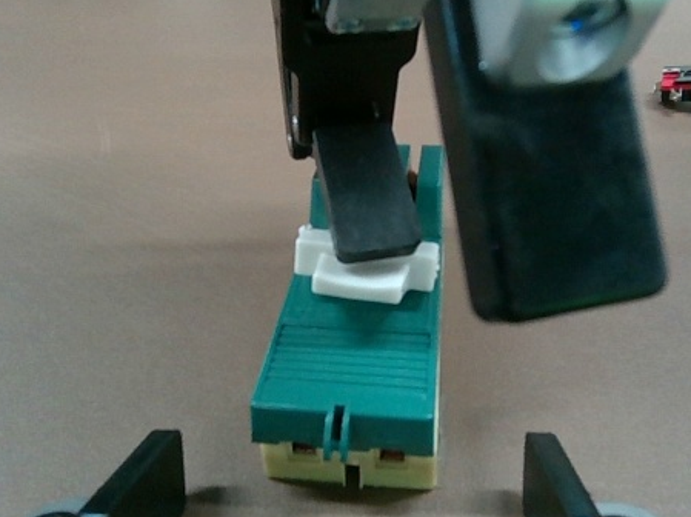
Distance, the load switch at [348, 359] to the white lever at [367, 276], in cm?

2.1

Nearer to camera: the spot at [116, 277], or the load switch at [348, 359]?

load switch at [348, 359]

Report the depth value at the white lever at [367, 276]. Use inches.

6.0

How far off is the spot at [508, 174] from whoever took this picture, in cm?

8.5

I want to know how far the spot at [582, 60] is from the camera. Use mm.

78

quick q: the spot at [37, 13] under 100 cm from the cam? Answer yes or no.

Yes

